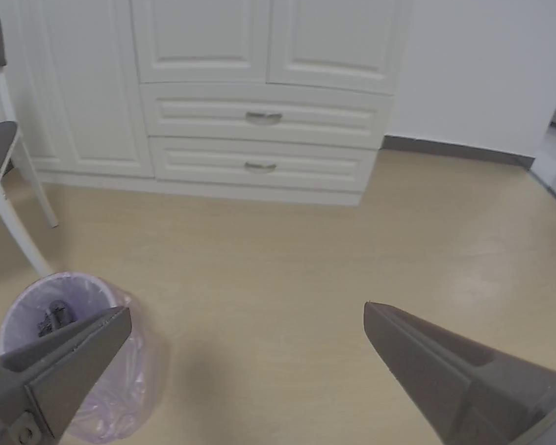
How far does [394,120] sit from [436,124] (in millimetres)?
277

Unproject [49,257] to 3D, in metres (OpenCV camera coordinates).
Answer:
(-0.744, 0.146, 0.646)

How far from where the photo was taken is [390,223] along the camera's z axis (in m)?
0.967

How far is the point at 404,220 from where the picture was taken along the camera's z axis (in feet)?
3.250

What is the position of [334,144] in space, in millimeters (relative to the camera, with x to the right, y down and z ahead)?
(190, -250, 806)

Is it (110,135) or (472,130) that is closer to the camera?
(110,135)

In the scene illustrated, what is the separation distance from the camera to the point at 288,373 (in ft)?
1.815

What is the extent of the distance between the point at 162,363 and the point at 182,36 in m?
0.849

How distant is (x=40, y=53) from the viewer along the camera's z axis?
50.6 centimetres

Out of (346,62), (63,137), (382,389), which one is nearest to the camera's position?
(382,389)

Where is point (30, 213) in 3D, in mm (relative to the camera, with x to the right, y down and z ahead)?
(-1011, 4, 756)

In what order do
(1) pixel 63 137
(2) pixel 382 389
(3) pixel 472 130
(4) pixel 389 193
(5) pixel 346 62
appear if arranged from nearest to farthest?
(2) pixel 382 389 → (5) pixel 346 62 → (1) pixel 63 137 → (4) pixel 389 193 → (3) pixel 472 130

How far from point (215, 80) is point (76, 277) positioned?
2.025 feet

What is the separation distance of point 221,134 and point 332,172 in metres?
0.405

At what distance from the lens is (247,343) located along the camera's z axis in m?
0.592

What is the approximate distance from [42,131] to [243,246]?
93.2 cm

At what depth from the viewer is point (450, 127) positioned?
131.8 cm

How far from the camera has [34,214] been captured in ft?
2.494

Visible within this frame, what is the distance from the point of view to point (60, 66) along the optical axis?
55.4cm

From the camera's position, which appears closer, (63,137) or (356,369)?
(356,369)

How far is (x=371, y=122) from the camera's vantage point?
0.756 metres

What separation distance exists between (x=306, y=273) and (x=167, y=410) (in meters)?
0.505

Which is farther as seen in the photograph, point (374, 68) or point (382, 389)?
point (374, 68)
